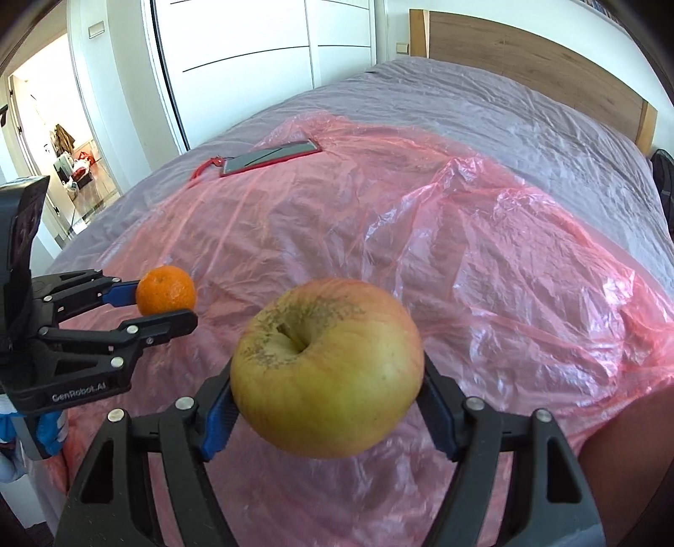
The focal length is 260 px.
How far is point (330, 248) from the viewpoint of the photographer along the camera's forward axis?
0.686 feet

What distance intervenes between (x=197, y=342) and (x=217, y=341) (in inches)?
0.70

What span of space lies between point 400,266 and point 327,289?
106 millimetres

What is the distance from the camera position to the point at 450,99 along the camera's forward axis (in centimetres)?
58.2

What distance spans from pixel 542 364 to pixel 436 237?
0.13m

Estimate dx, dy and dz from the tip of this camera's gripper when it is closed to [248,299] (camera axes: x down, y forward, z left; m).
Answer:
(-0.023, 0.060, 0.062)

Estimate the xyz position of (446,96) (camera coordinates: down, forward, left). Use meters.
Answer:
(-0.600, 0.612, -0.379)

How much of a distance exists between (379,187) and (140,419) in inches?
10.19

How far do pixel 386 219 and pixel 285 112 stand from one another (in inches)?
18.84

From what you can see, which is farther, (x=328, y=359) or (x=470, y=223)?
(x=470, y=223)

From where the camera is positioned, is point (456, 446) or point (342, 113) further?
point (342, 113)

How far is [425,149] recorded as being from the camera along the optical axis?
27.8 cm

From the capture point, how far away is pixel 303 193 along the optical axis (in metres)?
0.26

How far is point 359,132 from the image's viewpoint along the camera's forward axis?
36.7 centimetres

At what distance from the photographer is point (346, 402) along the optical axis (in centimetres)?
6.9

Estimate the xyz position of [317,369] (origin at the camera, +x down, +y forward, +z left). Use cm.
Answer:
(2.6, 7.4, 0.3)

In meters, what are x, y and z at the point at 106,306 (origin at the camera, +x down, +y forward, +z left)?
(0.026, 0.201, 0.237)

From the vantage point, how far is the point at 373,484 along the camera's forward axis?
4.27 inches

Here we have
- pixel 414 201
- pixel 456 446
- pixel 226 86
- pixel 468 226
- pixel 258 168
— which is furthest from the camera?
pixel 226 86

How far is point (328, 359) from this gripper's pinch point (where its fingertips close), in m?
0.06

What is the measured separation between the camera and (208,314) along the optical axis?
0.19 m

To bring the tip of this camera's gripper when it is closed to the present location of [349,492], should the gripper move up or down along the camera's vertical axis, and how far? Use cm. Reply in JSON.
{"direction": "down", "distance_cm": 7.8}

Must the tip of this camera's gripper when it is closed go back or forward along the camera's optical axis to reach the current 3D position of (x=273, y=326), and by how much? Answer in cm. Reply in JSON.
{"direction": "back", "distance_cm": 3.0}

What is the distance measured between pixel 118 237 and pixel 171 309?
0.873 ft

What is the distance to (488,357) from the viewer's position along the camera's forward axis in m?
0.14

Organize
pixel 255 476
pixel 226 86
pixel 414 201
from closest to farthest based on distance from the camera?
1. pixel 255 476
2. pixel 414 201
3. pixel 226 86

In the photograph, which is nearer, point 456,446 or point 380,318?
point 456,446
